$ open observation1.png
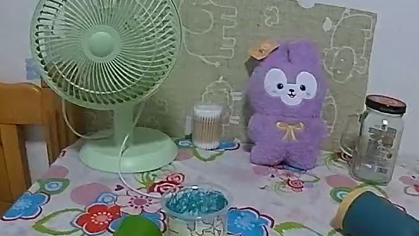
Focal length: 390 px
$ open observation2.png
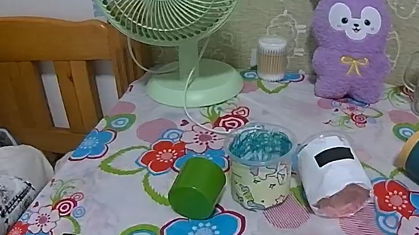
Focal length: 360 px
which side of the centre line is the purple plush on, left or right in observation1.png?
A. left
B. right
B.
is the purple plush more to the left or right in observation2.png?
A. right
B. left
A.
